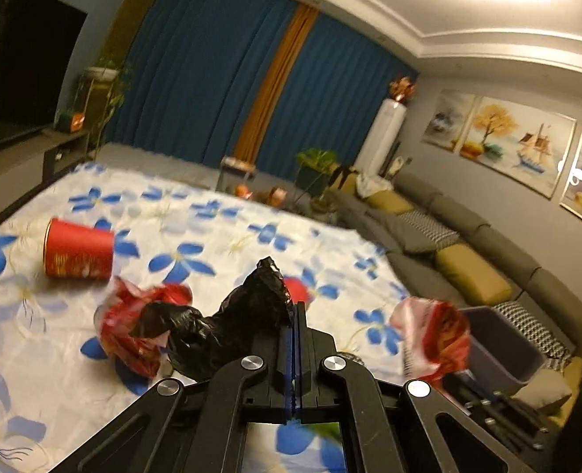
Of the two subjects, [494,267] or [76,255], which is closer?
[76,255]

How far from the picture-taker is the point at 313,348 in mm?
91

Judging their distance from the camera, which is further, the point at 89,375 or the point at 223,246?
the point at 223,246

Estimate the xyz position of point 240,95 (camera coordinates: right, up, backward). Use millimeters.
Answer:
(-603, 1668, -2834)

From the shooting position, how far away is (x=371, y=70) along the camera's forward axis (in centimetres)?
297.9

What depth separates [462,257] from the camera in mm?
1684

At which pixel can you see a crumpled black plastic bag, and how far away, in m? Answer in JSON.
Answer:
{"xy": [227, 330], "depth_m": 0.118}

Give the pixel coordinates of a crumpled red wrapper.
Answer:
(130, 323)

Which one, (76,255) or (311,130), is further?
(311,130)

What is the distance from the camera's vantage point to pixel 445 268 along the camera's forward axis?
5.683 feet

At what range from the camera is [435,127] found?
2748 millimetres

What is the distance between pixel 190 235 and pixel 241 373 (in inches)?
15.01

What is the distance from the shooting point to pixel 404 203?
2532 millimetres

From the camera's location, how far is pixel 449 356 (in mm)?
213

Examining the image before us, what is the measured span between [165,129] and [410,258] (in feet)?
9.62

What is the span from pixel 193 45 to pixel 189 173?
158.0cm

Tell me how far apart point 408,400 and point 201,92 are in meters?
3.34

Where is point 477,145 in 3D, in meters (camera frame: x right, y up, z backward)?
(1.893, 0.946, -2.140)

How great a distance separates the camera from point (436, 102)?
2.76 m
